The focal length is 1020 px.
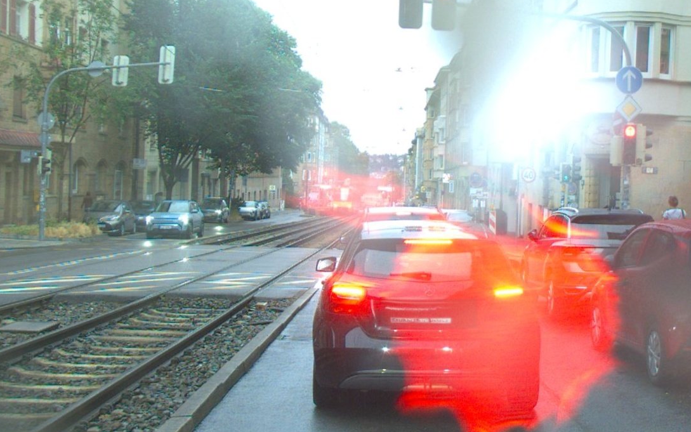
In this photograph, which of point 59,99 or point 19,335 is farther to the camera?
point 59,99

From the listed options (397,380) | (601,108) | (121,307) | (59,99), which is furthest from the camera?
(59,99)

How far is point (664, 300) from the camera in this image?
9.06m

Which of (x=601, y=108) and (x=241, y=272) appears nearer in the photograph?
(x=241, y=272)

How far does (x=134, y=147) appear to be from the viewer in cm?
6810

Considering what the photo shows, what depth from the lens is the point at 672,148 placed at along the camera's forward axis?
33712 millimetres

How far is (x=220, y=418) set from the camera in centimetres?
758

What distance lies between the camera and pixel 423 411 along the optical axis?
7.47 m

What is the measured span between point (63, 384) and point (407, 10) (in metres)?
13.7

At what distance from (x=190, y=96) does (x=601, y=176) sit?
26.2 m

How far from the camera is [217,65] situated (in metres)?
56.6

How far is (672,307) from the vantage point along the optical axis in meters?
8.86

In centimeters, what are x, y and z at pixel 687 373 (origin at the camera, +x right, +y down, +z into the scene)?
(315, 138, 925)

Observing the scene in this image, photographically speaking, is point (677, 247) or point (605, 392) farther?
point (677, 247)

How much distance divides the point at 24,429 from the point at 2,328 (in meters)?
5.21

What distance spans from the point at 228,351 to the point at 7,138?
113ft

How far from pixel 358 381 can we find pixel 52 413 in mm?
2566

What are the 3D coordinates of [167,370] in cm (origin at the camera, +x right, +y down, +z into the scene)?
(-172, 143, 1013)

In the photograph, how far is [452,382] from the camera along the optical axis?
744 cm

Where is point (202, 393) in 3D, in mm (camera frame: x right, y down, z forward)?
(-1092, 1300, 7988)

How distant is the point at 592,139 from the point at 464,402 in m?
27.9

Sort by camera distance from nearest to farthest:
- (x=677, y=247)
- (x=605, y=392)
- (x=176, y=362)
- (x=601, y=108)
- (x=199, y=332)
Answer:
(x=605, y=392) < (x=677, y=247) < (x=176, y=362) < (x=199, y=332) < (x=601, y=108)

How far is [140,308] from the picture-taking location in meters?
15.6
